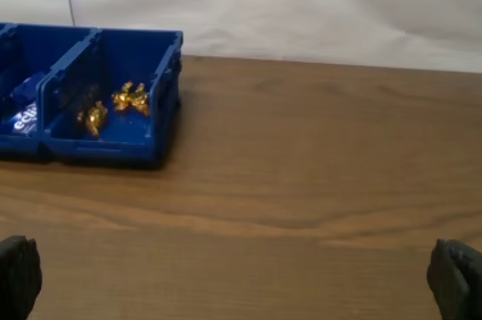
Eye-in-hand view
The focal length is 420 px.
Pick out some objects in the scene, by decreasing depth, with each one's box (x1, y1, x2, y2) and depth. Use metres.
- gold wrapped candy: [112, 82, 150, 116], 0.470 m
- gold wrapped candy: [77, 101, 108, 138], 0.430 m

